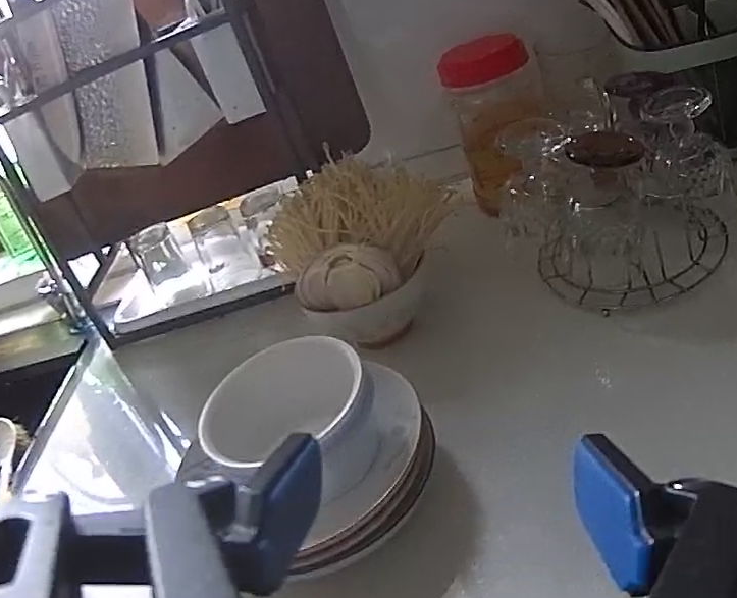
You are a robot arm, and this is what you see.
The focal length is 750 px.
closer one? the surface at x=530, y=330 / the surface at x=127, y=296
the surface at x=530, y=330
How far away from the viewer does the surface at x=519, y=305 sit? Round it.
approx. 64 cm
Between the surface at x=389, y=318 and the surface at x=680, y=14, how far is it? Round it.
approx. 42 cm
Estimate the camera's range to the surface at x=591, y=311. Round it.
approx. 60 cm
